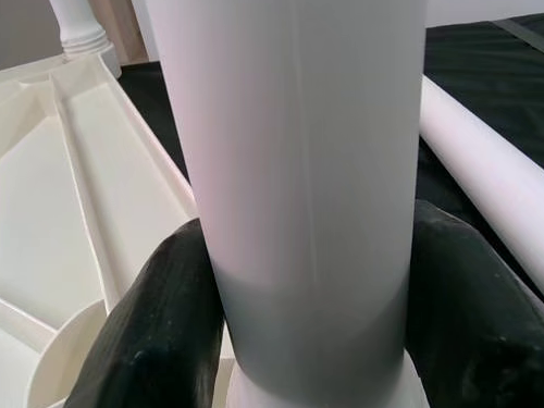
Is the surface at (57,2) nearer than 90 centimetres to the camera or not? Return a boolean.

True

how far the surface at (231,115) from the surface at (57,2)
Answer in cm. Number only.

47.3

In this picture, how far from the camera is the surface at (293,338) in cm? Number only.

7.0

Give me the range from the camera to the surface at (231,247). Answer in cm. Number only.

6.5

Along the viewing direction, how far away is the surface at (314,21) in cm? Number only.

5.1

